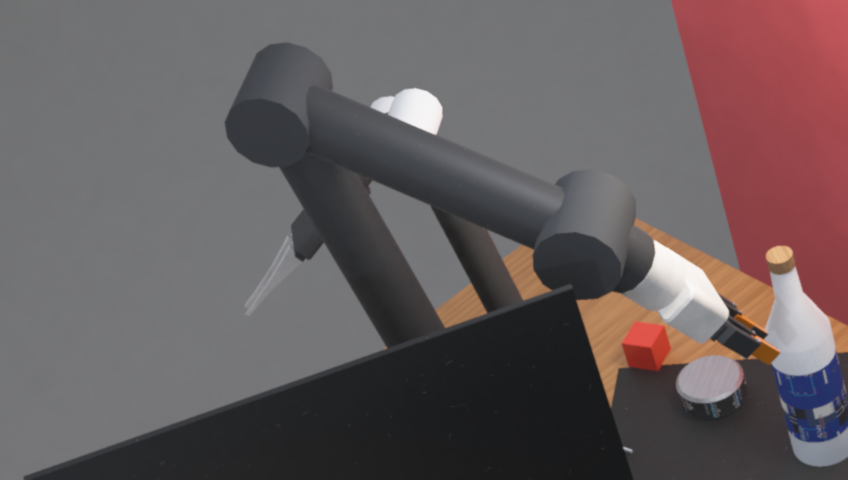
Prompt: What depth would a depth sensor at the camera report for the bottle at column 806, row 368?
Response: 2.49 meters

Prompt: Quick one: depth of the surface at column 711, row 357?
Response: 2.73 meters

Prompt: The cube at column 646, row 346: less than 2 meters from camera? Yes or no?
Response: no

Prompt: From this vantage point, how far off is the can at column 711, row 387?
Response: 2.69 meters

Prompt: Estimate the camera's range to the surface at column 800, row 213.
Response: 3.17 meters

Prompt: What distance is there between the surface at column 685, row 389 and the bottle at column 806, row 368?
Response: 0.24 meters

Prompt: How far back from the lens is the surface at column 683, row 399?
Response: 2.70 meters

